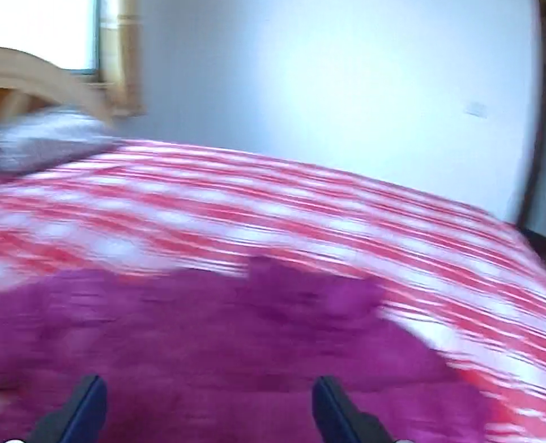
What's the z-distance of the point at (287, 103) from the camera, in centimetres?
214.3

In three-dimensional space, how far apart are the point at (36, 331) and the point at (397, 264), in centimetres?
59.5

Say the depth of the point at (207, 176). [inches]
44.8

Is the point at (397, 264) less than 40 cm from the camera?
No

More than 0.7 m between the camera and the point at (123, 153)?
Yes

